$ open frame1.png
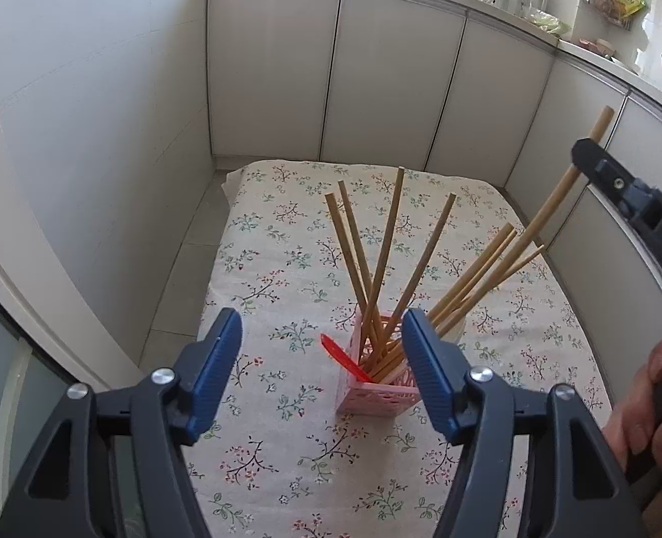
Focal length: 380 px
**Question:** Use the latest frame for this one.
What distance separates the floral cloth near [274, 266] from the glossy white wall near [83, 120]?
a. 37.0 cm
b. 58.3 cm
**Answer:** a

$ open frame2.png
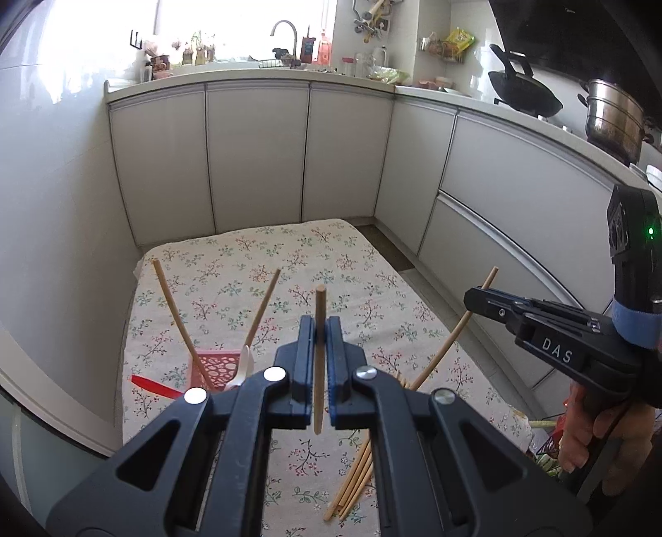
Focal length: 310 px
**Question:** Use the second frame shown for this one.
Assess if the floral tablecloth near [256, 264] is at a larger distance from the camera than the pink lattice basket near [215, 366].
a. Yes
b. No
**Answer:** a

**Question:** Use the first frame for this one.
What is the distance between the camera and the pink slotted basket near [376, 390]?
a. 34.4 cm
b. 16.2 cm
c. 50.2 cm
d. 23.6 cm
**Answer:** d

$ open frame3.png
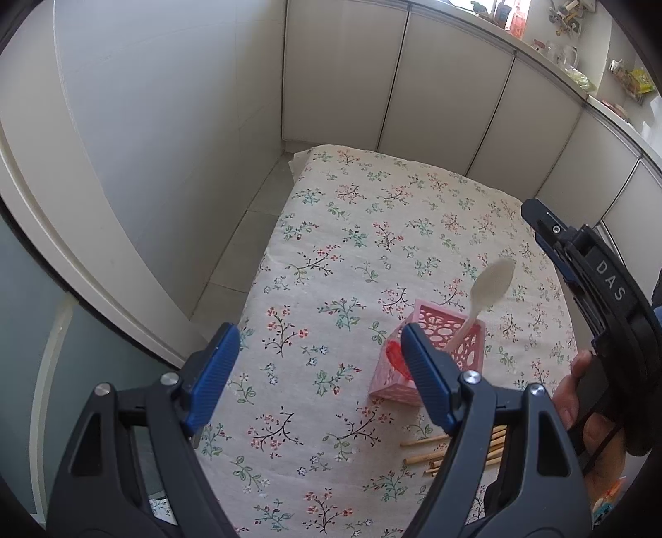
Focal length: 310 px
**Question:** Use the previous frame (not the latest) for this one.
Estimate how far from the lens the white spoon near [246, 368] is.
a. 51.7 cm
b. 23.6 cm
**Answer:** b

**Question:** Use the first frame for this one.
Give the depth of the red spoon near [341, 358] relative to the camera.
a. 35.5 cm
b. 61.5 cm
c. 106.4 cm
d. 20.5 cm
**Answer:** d

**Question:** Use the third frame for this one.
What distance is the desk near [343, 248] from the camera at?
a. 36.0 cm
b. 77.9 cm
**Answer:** a

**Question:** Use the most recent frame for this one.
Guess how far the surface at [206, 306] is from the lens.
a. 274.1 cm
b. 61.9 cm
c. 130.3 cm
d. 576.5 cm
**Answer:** b

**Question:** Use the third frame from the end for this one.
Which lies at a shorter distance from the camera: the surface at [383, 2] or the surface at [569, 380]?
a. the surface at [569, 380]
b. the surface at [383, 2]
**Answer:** a

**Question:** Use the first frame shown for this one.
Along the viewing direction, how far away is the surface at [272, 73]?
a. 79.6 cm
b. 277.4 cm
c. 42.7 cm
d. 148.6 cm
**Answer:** a

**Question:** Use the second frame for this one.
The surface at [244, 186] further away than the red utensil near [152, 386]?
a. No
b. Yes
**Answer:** b

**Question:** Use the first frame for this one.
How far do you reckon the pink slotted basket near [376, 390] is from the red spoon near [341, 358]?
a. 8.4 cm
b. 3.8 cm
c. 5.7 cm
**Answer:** c

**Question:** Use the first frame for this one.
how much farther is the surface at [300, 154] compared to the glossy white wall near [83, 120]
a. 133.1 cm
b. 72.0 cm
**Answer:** b

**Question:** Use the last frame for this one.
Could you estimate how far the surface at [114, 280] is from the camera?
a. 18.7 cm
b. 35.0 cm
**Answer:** a

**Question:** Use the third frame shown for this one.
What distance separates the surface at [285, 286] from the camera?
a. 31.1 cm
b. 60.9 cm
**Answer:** a

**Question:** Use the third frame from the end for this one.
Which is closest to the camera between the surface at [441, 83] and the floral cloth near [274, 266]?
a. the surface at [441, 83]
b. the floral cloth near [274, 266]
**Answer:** b

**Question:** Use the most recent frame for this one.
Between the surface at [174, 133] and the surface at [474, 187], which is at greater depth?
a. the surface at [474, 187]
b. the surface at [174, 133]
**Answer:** a

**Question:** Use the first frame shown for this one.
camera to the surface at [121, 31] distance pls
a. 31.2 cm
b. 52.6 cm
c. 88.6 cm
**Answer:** a

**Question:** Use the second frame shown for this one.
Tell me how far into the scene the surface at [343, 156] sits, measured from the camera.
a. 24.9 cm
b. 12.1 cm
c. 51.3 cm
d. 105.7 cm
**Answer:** d

